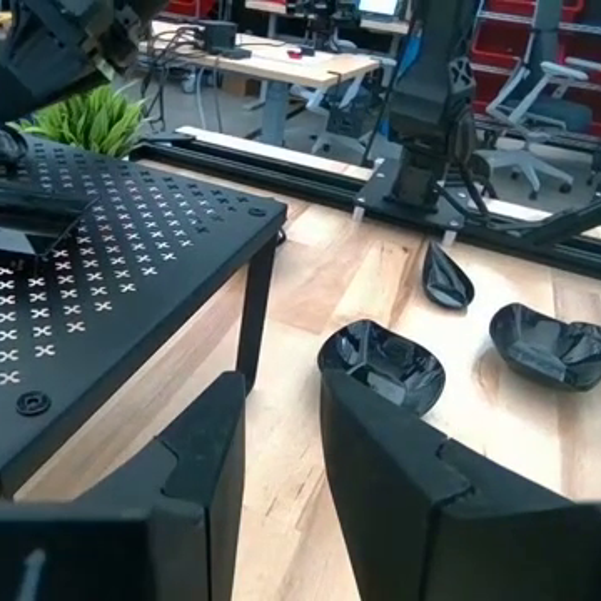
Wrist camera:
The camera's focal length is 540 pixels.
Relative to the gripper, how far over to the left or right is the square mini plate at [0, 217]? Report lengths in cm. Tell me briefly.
Best guess: 12.0 centimeters to the left.
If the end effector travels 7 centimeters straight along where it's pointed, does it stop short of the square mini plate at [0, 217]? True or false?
True
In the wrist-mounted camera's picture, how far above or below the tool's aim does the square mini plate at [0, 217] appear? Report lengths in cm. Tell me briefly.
0.8 centimeters up in the wrist view.
